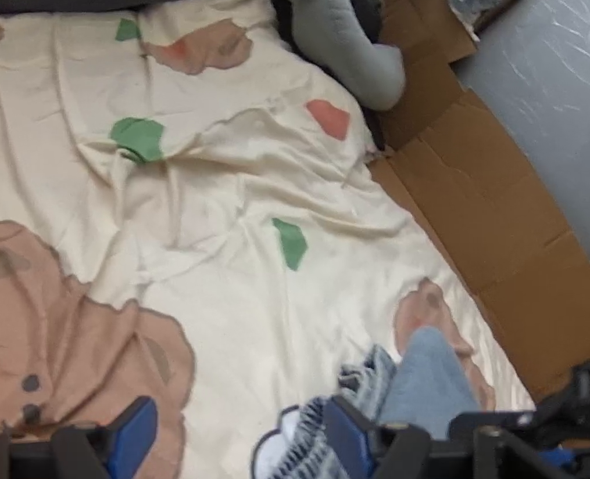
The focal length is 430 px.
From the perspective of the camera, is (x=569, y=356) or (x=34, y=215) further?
(x=569, y=356)

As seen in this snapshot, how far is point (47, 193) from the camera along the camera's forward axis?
0.852 feet

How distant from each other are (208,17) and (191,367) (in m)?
0.449

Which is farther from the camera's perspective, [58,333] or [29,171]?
[29,171]

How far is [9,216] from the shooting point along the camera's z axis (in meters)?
0.233

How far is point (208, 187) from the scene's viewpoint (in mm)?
376

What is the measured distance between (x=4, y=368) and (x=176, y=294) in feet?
0.444

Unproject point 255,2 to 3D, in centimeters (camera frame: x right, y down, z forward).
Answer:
(-4.6, -35.2, 55.8)

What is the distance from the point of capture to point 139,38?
17.34 inches

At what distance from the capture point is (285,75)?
51.7cm

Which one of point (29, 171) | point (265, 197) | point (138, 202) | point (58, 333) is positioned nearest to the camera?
point (58, 333)

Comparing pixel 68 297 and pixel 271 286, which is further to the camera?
pixel 271 286

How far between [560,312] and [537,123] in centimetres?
32.1

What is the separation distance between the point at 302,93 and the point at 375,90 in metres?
0.155

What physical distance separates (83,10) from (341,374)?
0.485 m

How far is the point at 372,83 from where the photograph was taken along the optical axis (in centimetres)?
60.6

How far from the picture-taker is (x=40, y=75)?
31.1 centimetres

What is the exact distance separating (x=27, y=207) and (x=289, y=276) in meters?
0.228

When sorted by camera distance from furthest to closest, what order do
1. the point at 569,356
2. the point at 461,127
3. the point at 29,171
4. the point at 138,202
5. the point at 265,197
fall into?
1. the point at 461,127
2. the point at 569,356
3. the point at 265,197
4. the point at 138,202
5. the point at 29,171

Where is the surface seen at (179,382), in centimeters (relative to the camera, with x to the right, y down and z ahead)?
(-7.3, 9.1, 25.4)

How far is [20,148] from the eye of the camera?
0.261 metres

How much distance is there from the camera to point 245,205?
15.61 inches

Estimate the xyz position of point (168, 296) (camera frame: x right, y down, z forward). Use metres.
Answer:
(-0.088, 0.039, 0.287)
